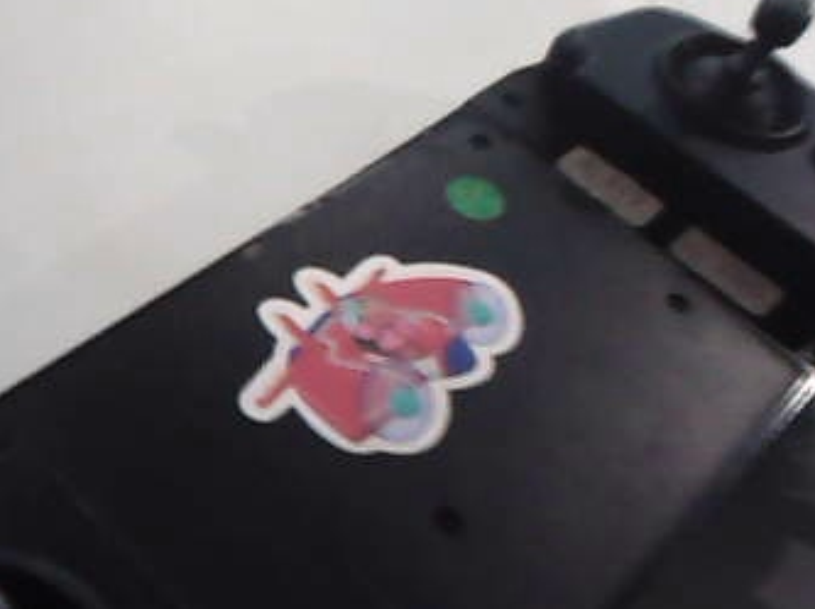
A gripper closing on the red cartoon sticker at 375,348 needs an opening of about 3 cm.
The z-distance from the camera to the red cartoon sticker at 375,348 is 17 cm.
